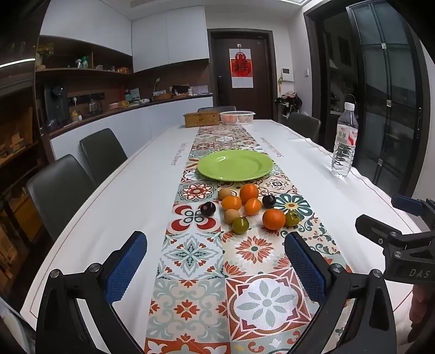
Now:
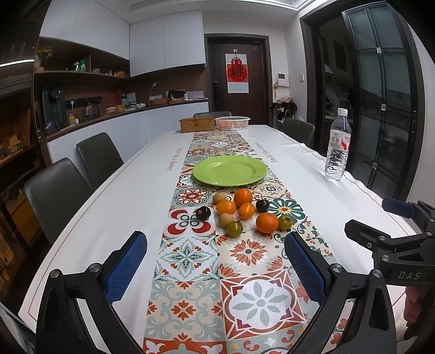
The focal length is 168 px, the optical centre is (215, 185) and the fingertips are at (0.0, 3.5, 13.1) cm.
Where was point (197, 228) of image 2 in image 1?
[201, 224]
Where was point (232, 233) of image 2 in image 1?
[238, 230]
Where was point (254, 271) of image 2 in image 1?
[260, 269]
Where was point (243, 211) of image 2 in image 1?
[249, 207]
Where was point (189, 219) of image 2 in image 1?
[193, 215]
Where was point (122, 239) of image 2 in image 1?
[122, 238]
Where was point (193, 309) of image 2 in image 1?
[197, 308]
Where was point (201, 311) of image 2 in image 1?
[205, 311]
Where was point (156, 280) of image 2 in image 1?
[159, 278]
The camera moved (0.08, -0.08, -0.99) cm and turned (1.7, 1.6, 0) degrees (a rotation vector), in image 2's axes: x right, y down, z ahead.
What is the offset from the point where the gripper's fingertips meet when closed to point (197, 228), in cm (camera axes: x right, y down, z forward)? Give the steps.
Same point in image 1: (201, 224)
Lens distortion: small
With the camera's turn undone = (201, 224) rotated by (-1.7, -1.6, 0) degrees = (196, 229)
Disparity in x = 196 - 197 = -1 px, too small to triangulate
Depth ≈ 30.7 cm
Right of the camera ≈ -3.5 cm
Down from the camera ≈ 8.1 cm
From the fingertips = (right, down, depth) - fingertips = (-3.5, 8.1, 30.7) - (0.0, 3.5, 13.1) = (-3.5, 4.6, 17.6) cm
Is that point where the fingertips would close? no
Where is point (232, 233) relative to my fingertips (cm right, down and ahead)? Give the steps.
Same point in image 1: (238, 230)
Lens distortion: small
With the camera's turn undone = (238, 230) rotated by (-1.7, -1.6, 0) degrees = (233, 235)
Disparity in y = 235 - 233 = 2 px, too small to triangulate
Depth ≈ 27.0 cm
Right of the camera ≈ 2.8 cm
Down from the camera ≈ 8.1 cm
From the fingertips = (right, down, depth) - fingertips = (2.8, 8.1, 27.0) - (0.0, 3.5, 13.1) = (2.8, 4.6, 13.9) cm
Is that point where the fingertips would close? no
